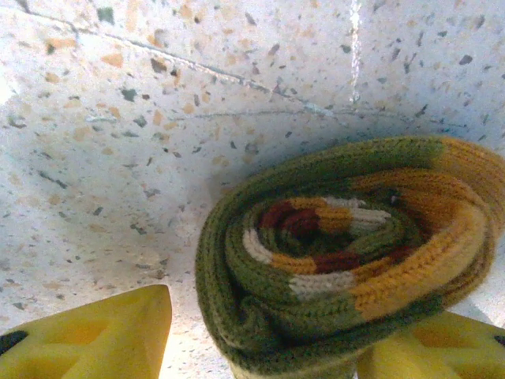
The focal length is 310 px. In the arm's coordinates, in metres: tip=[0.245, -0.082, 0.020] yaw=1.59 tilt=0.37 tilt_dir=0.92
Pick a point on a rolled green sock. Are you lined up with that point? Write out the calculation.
Rolled green sock: at (316, 260)
Where the gripper would land: (243, 261)
Gap right in the image ≈ 0.010 m
Gap up in the image ≈ 0.033 m
Image right, in the arm's axes = (cos(yaw), sin(yaw)) = (cos(1.59), sin(1.59)) = (-0.019, 1.000)
Image up, in the arm's axes = (-sin(yaw), cos(yaw)) = (-1.000, -0.019)
Move = gap right × image right + gap up × image up = 0.010 × (-0.019, 1.000) + 0.033 × (-1.000, -0.019) = (-0.033, 0.009) m
Goal = tip + move = (0.245, -0.082) + (-0.033, 0.009) = (0.212, -0.073) m
Length of the move = √((-0.033)² + 0.009²) = 0.034 m
Lined up (within 0.02 m)? 0.034 ≥ 0.02, so no
